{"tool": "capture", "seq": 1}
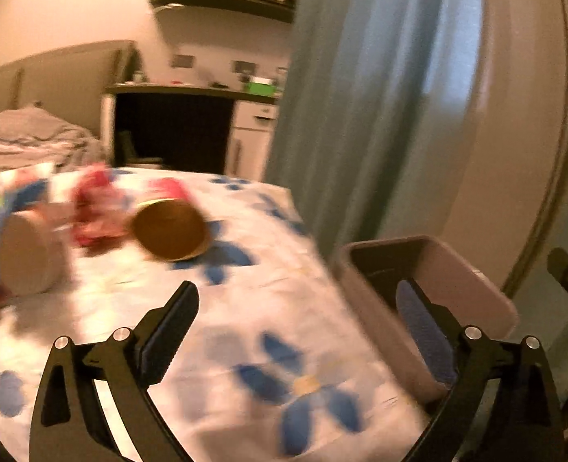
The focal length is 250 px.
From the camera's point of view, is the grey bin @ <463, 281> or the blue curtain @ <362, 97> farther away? blue curtain
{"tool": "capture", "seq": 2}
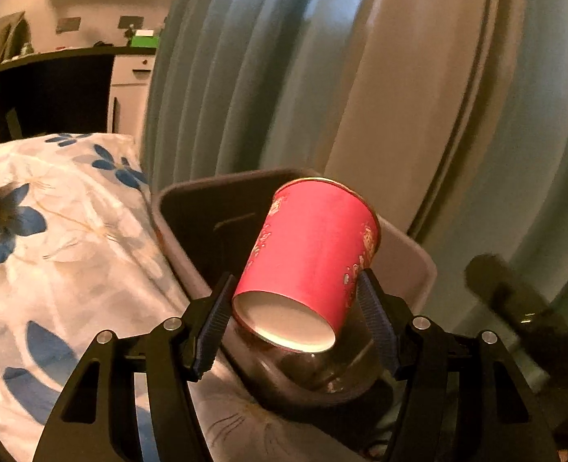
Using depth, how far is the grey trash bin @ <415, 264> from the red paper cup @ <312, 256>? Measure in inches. 8.1
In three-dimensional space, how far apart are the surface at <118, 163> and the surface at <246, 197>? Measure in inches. 7.5
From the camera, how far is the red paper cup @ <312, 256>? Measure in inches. 4.4
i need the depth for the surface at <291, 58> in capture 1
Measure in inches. 39.3
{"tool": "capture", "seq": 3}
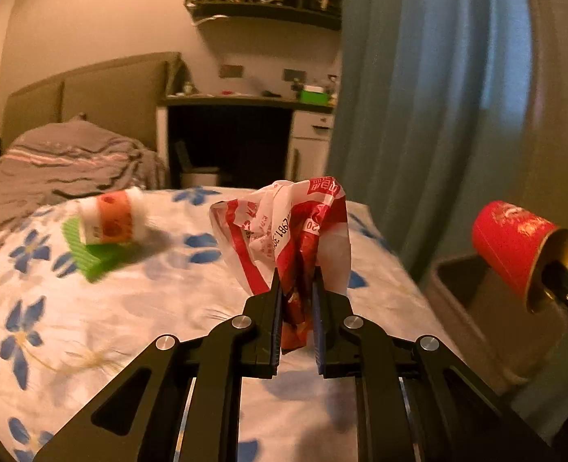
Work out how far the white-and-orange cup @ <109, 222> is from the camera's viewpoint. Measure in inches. 8.9
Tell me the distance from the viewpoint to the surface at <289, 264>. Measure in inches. 3.9
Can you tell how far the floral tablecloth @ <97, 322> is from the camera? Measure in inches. 6.7
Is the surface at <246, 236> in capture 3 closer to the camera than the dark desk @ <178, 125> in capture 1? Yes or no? yes
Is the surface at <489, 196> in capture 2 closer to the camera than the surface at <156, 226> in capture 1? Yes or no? no
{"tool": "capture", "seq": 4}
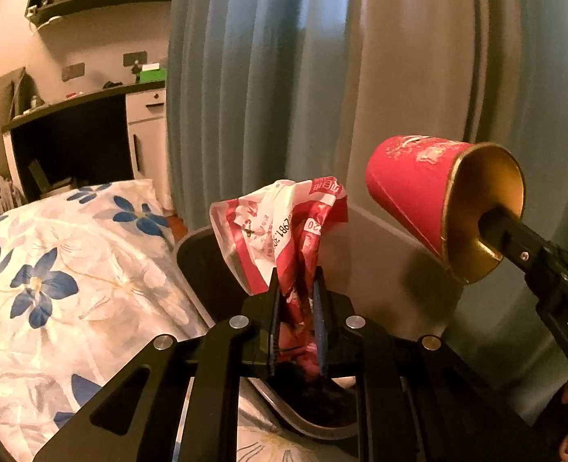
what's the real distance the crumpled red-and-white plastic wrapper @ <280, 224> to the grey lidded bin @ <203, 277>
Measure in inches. 7.2
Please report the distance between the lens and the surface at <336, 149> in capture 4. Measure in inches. 18.0
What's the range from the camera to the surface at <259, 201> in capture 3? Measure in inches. 4.4
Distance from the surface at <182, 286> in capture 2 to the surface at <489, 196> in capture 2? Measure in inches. 16.8
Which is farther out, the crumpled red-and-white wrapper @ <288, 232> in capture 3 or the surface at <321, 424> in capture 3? surface at <321, 424> in capture 3
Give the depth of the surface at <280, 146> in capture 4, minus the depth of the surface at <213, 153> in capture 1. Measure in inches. -30.3
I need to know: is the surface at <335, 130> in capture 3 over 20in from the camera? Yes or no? yes
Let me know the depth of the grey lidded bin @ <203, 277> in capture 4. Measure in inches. 9.9
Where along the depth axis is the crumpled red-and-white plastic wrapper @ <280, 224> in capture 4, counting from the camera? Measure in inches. 3.8
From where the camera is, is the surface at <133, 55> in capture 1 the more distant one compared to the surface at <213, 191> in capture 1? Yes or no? yes
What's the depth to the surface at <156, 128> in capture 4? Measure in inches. 41.1
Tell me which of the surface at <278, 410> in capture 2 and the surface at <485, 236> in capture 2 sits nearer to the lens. surface at <278, 410> in capture 2
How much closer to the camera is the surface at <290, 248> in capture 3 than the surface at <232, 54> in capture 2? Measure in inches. 14.9
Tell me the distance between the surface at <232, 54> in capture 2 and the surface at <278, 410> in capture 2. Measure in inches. 25.7
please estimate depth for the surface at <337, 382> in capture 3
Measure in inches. 6.5
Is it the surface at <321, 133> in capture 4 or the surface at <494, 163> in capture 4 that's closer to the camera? surface at <494, 163> in capture 4
